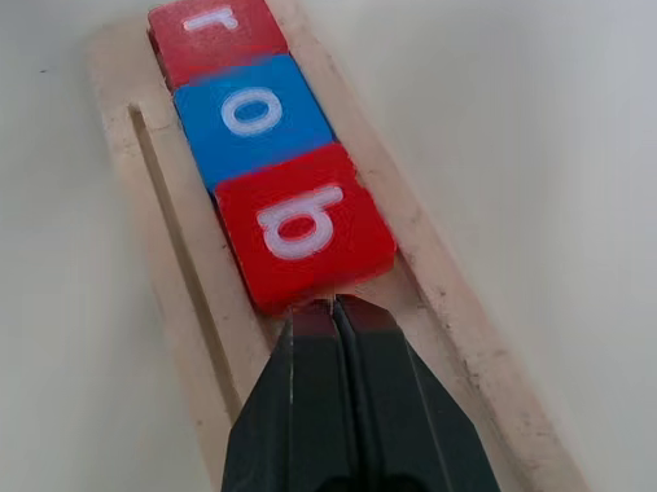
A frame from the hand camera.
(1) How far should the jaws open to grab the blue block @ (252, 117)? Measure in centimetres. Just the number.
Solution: 3.1
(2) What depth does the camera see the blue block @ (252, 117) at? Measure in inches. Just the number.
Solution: 4.7
